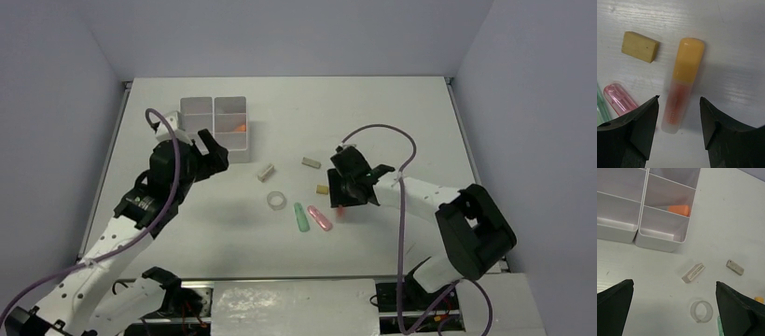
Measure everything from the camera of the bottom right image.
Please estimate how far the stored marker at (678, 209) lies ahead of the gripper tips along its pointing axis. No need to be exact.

about 21 cm

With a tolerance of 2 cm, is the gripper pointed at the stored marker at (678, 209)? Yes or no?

no

